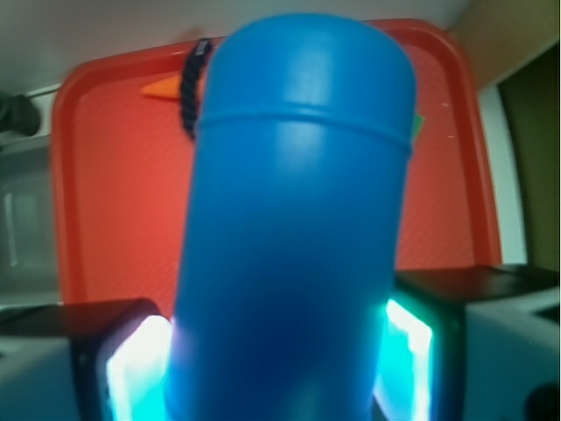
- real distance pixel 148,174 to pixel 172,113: 63 mm
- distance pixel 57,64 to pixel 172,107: 125 mm
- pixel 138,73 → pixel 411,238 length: 300 mm
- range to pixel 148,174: 271 mm
